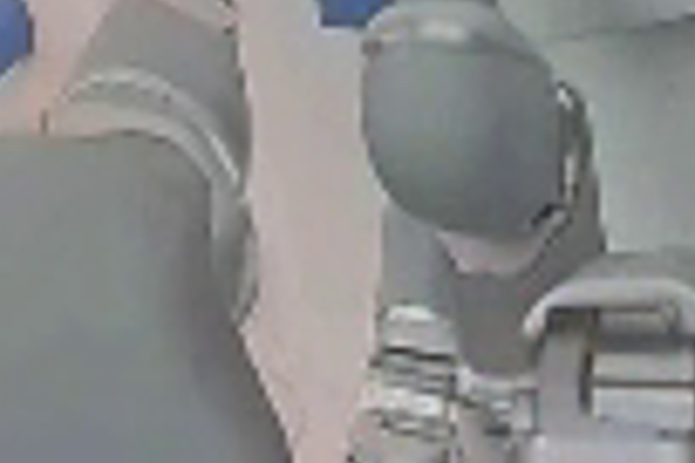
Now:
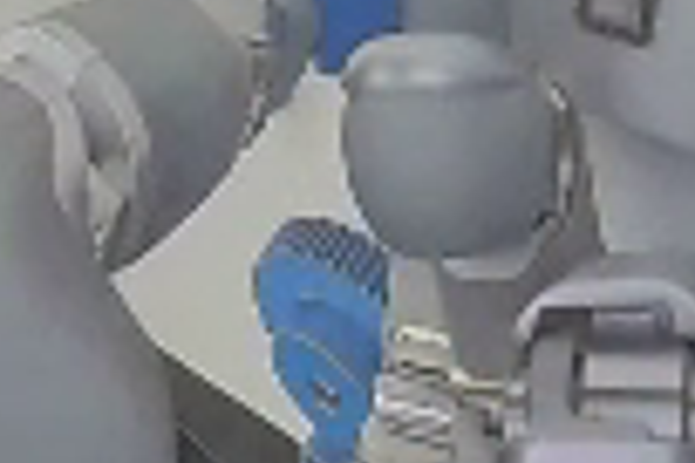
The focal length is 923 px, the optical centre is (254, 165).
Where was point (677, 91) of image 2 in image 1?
out of view
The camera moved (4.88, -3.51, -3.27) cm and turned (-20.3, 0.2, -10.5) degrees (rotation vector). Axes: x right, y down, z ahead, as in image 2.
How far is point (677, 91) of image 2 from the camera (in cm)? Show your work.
Match in image 1: out of view, so can't triangulate
Depth ≈ 11.7 cm
